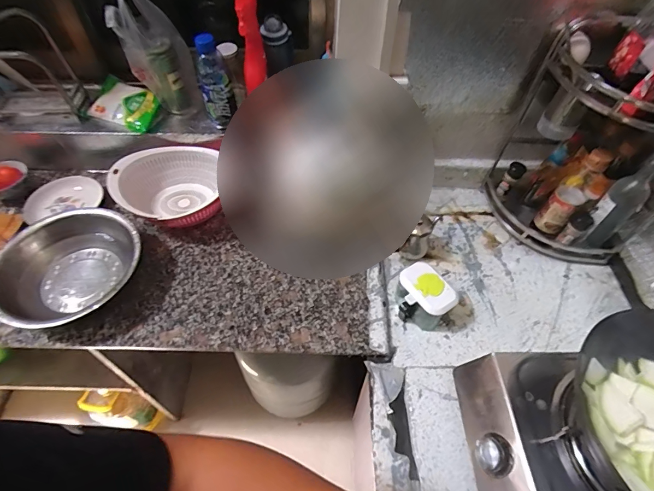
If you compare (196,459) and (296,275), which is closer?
(196,459)

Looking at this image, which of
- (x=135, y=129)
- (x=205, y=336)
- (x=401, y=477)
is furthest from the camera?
(x=135, y=129)

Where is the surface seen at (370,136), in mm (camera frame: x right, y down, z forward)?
(85, -216, 754)

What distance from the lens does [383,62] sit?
2.519ft

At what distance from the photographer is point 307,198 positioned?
836 millimetres

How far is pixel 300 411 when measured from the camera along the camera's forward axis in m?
1.20

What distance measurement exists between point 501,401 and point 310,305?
1.250 ft

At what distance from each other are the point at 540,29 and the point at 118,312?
989 mm

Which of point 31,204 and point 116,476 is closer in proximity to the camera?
point 116,476

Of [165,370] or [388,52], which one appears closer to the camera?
[388,52]

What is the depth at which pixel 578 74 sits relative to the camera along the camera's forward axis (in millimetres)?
706

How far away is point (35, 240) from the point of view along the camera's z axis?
77.4 cm

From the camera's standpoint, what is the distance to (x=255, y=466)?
337 mm

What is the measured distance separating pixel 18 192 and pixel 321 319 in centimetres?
81.7

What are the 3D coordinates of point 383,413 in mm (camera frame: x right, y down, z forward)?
(101, 300, 678)

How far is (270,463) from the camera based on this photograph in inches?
13.53

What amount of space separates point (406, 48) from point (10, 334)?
0.94m

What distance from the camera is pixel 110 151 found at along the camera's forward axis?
1.00m

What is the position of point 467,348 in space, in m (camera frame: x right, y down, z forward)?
(0.278, 0.203, 0.754)

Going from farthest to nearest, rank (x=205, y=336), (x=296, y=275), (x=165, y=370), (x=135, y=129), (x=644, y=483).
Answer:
(x=165, y=370) → (x=135, y=129) → (x=296, y=275) → (x=205, y=336) → (x=644, y=483)

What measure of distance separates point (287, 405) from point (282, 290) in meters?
0.50

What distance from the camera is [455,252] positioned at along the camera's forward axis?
0.90 m

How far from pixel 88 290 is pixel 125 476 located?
1.911 feet
